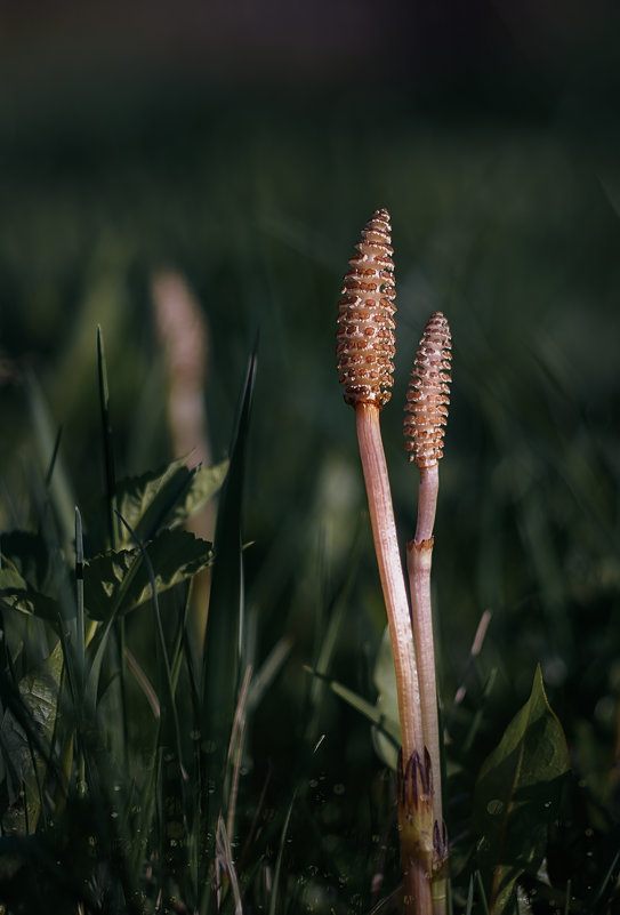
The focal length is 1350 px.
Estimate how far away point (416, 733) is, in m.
0.21
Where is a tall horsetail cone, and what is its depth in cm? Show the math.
Pixel: (368, 316)
Endpoints: (363, 401), (377, 211)
Size in pixels = sqrt((377 - 363)**2 + (401 - 211)**2) = 191 px
Real size ~ 2.9 cm
Depth = focal length * real size / size in pixels = 1350 * 2.9 / 191 = 20.5 cm
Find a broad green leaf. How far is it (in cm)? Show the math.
Pixel: (386, 705)
Endpoints: (385, 627), (391, 768)
Size in pixels = sqrt((391 - 385)**2 + (768 - 627)**2) = 141 px
Real size ~ 2.6 cm
Depth = focal length * real size / size in pixels = 1350 * 2.6 / 141 = 24.9 cm
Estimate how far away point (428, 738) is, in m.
0.21
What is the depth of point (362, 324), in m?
0.20
